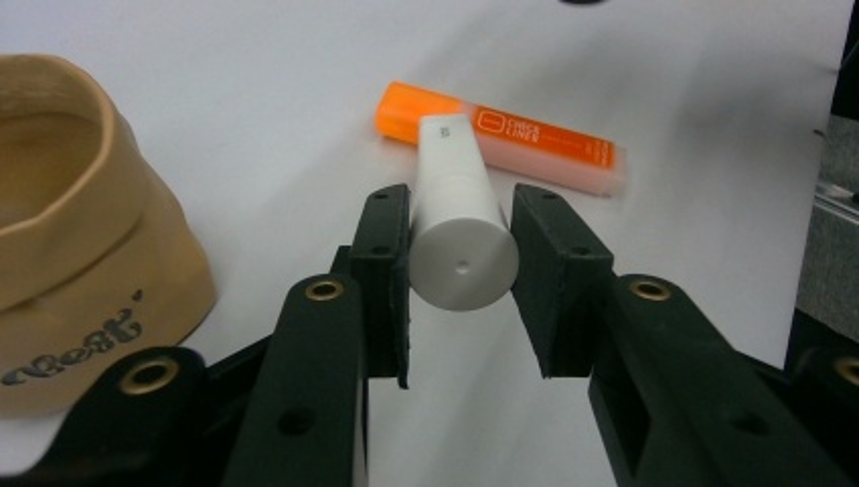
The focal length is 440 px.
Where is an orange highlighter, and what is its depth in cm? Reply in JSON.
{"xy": [529, 147], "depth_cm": 19.6}
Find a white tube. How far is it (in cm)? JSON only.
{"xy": [462, 252], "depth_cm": 8.7}
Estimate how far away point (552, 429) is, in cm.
14.9
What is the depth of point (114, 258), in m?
0.112
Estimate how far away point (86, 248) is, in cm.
10.3
